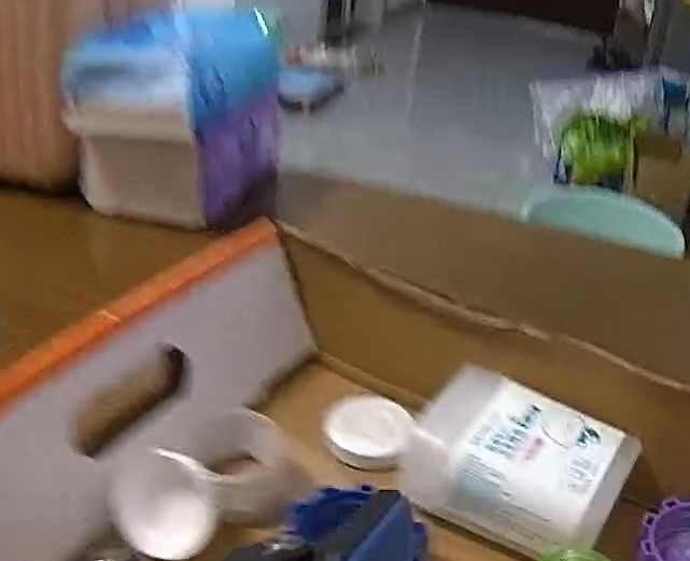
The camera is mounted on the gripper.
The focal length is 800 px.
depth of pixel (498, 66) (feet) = 12.1
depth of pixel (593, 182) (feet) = 7.9
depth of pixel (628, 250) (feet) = 1.8
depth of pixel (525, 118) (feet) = 10.1
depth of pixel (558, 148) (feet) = 8.1
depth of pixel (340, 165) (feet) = 8.5
